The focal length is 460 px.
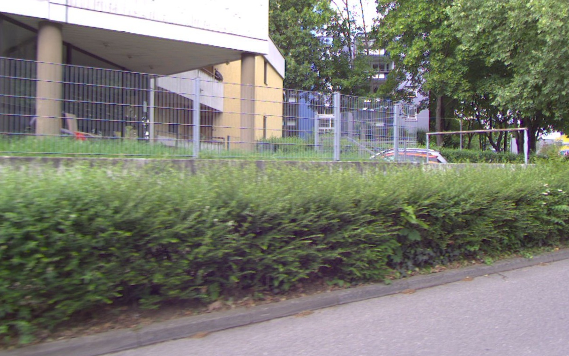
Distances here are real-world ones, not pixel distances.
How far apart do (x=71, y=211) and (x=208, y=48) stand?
7342mm

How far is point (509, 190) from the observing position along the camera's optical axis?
6489 mm

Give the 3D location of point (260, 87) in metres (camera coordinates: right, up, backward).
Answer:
(-1.19, 4.25, -22.45)

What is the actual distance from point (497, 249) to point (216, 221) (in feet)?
14.8

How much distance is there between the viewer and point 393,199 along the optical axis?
17.1 ft

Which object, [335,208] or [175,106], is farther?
[175,106]

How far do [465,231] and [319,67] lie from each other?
30890 millimetres

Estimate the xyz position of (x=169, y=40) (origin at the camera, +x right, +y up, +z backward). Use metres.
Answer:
(-2.37, 2.73, -9.24)

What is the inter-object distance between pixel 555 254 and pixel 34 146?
24.6ft

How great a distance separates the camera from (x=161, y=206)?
3854 millimetres

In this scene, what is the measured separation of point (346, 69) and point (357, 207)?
33921 millimetres

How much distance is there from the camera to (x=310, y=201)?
4.63m

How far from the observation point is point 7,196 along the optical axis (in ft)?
10.2

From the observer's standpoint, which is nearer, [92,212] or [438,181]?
[92,212]

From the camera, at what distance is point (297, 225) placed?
15.1 feet

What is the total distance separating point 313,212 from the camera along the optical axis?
4576 mm

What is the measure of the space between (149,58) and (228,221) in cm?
816

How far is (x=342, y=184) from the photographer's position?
16.2 feet

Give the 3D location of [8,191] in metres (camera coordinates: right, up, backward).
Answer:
(-1.94, -0.09, -3.13)

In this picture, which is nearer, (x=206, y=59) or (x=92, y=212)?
(x=92, y=212)

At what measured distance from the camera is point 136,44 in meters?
9.66

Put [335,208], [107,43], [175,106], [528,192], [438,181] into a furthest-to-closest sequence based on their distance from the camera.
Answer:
[175,106] > [107,43] > [528,192] > [438,181] > [335,208]

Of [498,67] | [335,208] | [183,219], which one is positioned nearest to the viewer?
[183,219]
